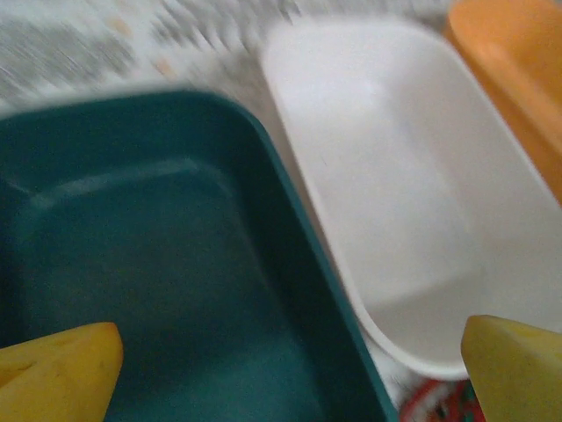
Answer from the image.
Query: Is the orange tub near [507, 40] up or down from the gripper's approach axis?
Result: Move up.
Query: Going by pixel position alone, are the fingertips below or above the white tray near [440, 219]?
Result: In the picture, the fingertips are below the white tray near [440, 219].
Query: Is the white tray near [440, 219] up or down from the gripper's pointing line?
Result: Go down.
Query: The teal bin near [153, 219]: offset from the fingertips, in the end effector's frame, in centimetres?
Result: Move 8.8 cm left, 3.0 cm down and 12.9 cm forward.
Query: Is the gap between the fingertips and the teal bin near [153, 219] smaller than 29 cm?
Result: yes
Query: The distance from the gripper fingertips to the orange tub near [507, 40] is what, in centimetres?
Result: Estimated at 39.4 cm.
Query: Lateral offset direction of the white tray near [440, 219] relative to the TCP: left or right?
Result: My answer: right.
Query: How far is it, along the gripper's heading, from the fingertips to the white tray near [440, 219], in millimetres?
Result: Approx. 177 mm.
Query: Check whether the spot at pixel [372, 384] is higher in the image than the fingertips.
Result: No.
